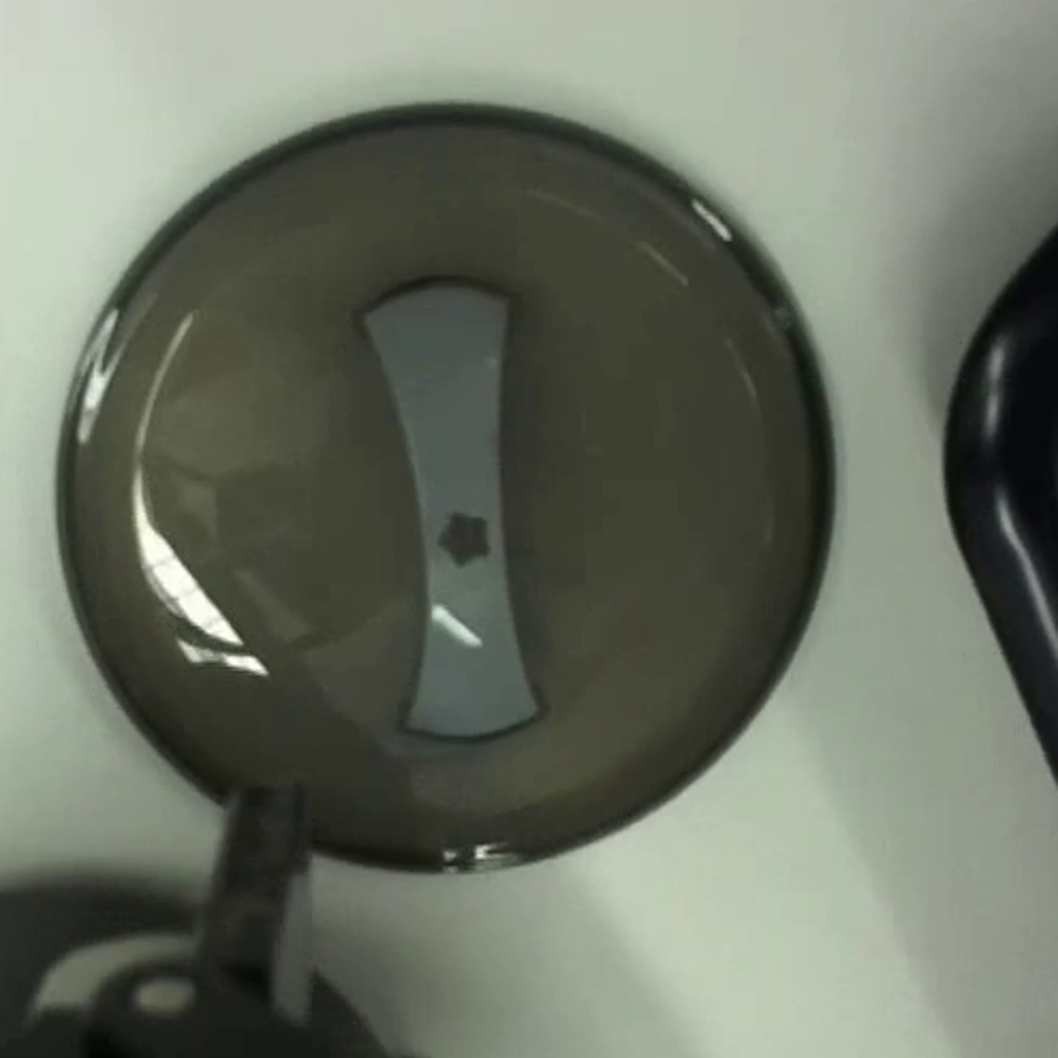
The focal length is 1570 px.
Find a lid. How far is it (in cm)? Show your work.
Position in the image: (447, 492)
Endpoints: (63, 488), (828, 488)
Size in pixels = 828 − 63 = 765 px
Physical size ≈ 11.0 cm
Distance = focal length × physical size / size in pixels = 1570 × 11.0 / 765 = 22.6 cm
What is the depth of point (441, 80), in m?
0.212
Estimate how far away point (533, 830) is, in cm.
24.1
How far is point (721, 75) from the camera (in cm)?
21.4
